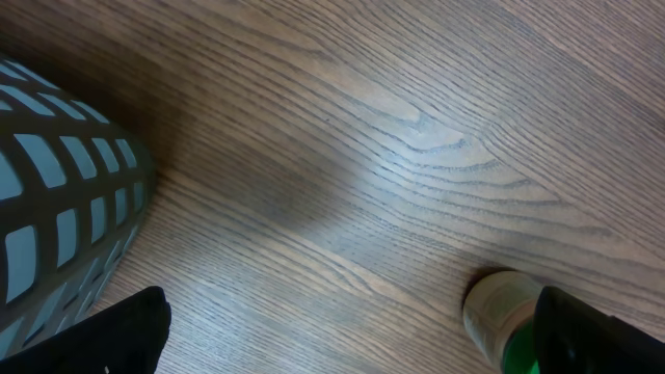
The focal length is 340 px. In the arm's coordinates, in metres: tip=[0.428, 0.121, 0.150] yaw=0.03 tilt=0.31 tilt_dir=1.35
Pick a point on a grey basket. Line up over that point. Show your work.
Grey basket: at (61, 208)
Spot straight below the gripper: (316, 200)
Gap right in the image ≈ -0.092 m
Gap up in the image ≈ 0.022 m, ignoring height (the point only appears below the landing spot because of the viewpoint)
Image right, in the arm's axes = (cos(yaw), sin(yaw)) = (cos(0.03), sin(0.03)) = (1.000, 0.030)
Image up, in the arm's axes = (-sin(yaw), cos(yaw)) = (-0.030, 1.000)
Move = gap right * image right + gap up * image up = -0.092 * (1.000, 0.030) + 0.022 * (-0.030, 1.000) = (-0.093, 0.019) m
New position = tip + move = (0.428, 0.121) + (-0.093, 0.019) = (0.335, 0.140) m
Distance to move = sqrt((-0.093)^2 + 0.019^2) = 0.095 m
Already lined up (within 0.02 m)? 0.095 >= 0.02, so no
